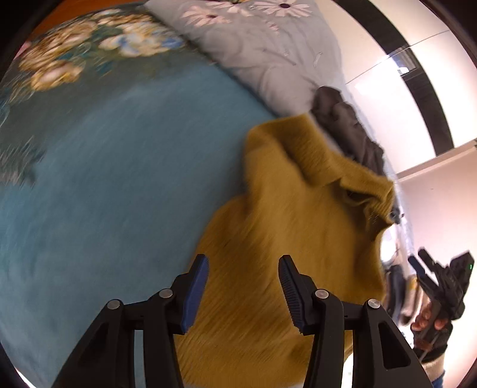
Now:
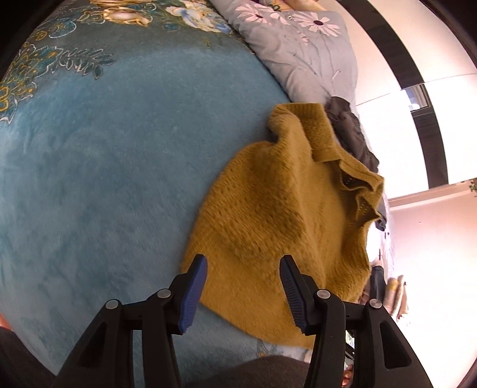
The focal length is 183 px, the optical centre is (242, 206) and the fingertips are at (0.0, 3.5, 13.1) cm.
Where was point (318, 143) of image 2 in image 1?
[310, 166]
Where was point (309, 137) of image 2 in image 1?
[299, 161]
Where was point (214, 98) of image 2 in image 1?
[167, 154]
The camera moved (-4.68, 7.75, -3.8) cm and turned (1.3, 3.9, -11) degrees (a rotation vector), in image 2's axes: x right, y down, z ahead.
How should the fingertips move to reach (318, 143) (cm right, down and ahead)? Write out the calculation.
Match in image 1: (310, 166)
Lens distortion: too large to triangulate
Depth by eye ≈ 29.2 cm
Right of the camera ≈ 13.7 cm
Down from the camera ≈ -11.3 cm
Offset = (right, down, depth) - fingertips = (13.7, -11.3, 29.2) - (0.0, 3.5, 13.1) = (13.7, -14.8, 16.1) cm
Would closing now pinch that exact spot? no
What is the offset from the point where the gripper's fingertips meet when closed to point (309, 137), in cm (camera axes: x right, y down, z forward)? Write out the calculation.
Match in image 1: (299, 161)
Lens distortion: too large to triangulate
Depth by eye ≈ 29.3 cm
Right of the camera ≈ 12.1 cm
Down from the camera ≈ -12.3 cm
Offset = (right, down, depth) - fingertips = (12.1, -12.3, 29.3) - (0.0, 3.5, 13.1) = (12.1, -15.8, 16.2) cm
Would closing now pinch that exact spot? no
